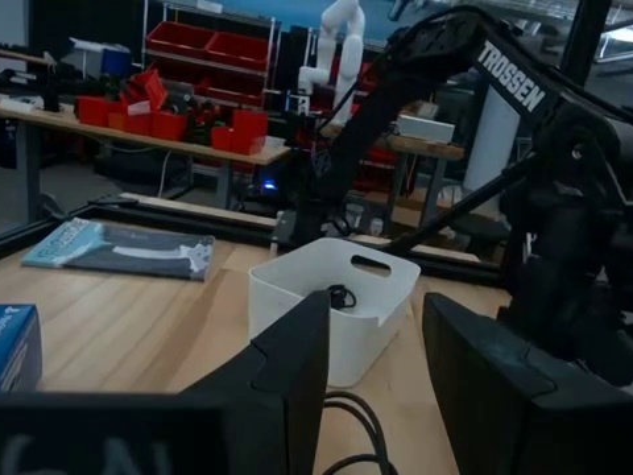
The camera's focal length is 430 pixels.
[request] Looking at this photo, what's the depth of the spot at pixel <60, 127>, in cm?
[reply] 242.9
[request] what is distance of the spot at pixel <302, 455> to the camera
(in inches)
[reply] 2.9
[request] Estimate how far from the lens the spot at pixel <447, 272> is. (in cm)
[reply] 74.3
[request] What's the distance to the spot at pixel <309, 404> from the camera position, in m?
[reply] 0.076
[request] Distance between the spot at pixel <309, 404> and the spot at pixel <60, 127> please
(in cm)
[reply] 281.0
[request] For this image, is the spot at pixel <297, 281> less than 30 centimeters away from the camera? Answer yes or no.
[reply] No.
